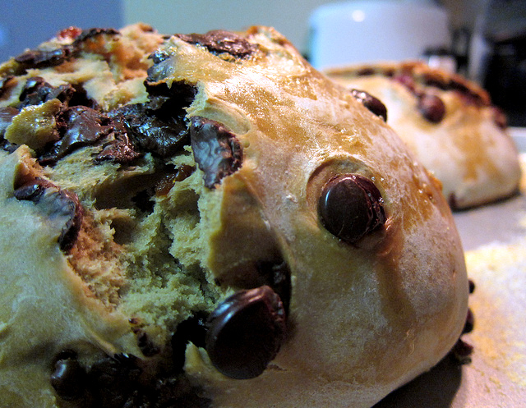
Operator: Depth estimate for the chocolate chip bread roll at x=445, y=127, please.
A: 1.4 in
B: 5.5 in
C: 2.7 in
D: 11.2 in
Robot: D
Operator: Which is farther out, the spot at x=476, y=204 or the spot at x=307, y=317?
A: the spot at x=307, y=317
B: the spot at x=476, y=204
Robot: B
Operator: How far away from the viewer does the spot at x=83, y=80 sit?
A: 4.0 in
B: 1.6 in
C: 2.5 in
D: 6.4 in
Robot: D
Operator: What's the depth to the spot at x=477, y=190?
A: 6.4 in
B: 11.2 in
Robot: B
Operator: From the chocolate chip bread roll at x=445, y=127, how far is the spot at x=83, y=80?
A: 10.1 in
B: 7.1 in
Robot: B
